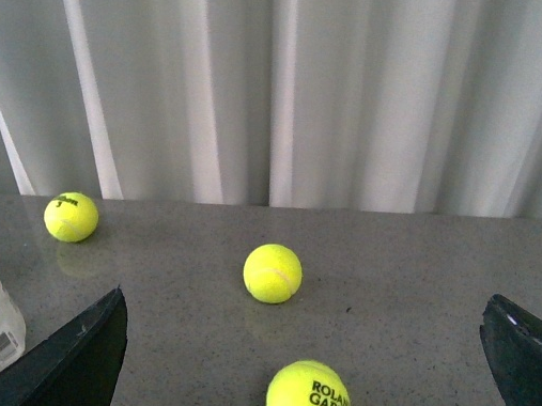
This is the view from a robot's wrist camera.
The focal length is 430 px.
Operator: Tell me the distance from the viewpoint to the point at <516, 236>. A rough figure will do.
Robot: 64 centimeters
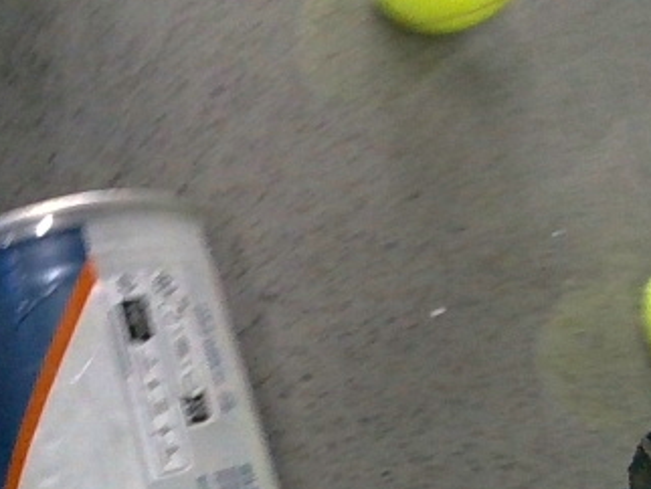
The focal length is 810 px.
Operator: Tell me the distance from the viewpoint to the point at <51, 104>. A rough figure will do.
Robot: 27 centimeters
